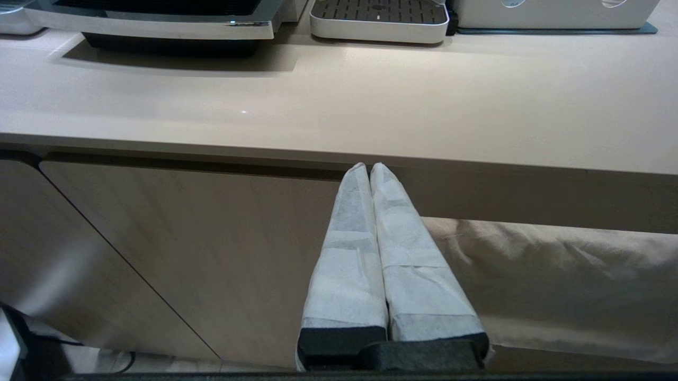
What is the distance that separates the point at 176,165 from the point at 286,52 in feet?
0.69

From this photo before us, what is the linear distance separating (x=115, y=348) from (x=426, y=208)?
1.09 meters

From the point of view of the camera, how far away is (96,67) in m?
0.43

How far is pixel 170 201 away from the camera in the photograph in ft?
1.34

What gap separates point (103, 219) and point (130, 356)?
0.82 metres

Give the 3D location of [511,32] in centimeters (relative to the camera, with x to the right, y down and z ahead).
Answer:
(25.1, -23.8, 49.6)

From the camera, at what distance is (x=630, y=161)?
32.5 cm

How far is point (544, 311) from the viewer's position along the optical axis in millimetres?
707

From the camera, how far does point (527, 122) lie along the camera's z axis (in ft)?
1.19

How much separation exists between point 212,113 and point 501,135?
0.999 feet

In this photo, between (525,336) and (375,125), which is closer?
(375,125)

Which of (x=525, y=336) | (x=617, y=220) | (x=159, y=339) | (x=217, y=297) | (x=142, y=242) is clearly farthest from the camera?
(x=159, y=339)

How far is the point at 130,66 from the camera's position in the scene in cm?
43.2

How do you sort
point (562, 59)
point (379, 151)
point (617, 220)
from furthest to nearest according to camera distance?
point (562, 59), point (617, 220), point (379, 151)

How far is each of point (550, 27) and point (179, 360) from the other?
123.2 cm

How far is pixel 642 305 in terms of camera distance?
26.34 inches

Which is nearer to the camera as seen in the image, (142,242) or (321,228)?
(321,228)

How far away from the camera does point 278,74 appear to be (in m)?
0.42

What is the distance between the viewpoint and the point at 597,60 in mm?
451

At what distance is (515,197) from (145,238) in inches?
18.86

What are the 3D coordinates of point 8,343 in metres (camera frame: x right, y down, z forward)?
(-0.856, 0.383, 0.882)

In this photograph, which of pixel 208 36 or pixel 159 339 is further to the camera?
pixel 159 339

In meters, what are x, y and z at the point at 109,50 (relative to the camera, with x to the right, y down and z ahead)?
(-0.308, -0.195, 0.455)
